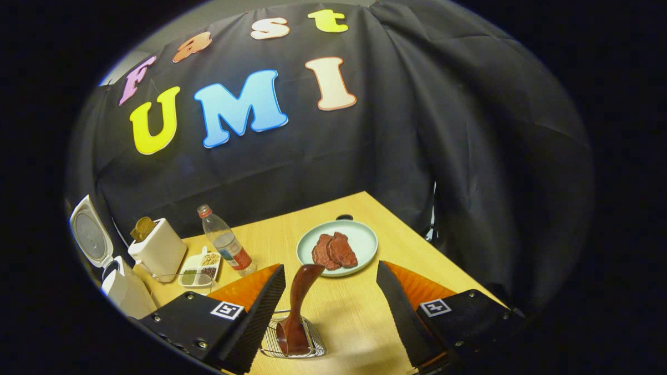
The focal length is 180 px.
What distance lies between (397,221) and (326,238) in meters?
0.211

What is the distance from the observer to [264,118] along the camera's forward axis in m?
0.632

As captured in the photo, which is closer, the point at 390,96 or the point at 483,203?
the point at 483,203

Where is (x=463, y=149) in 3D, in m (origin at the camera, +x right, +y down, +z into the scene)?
(0.493, -0.165, 0.538)

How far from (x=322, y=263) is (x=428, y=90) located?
2.687ft

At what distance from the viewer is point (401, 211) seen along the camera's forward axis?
31.34 inches

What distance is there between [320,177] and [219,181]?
438mm

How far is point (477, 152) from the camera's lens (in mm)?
501

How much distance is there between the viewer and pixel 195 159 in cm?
58.4

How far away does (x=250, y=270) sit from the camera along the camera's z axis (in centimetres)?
38.2

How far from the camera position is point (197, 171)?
60.1cm

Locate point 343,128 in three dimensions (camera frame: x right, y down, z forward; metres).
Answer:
(0.043, -0.282, 0.725)

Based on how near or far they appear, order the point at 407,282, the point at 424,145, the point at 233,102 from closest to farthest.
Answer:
the point at 407,282, the point at 233,102, the point at 424,145

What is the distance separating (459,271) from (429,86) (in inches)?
30.12

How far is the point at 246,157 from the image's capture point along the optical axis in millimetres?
654

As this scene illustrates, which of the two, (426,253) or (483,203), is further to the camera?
(483,203)

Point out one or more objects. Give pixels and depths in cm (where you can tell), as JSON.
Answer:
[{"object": "wire chopstick holder", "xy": [315, 348]}, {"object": "pale green plate", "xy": [362, 240], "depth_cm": 43.0}, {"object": "wooden spoon", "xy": [295, 306]}]

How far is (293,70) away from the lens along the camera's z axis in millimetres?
598
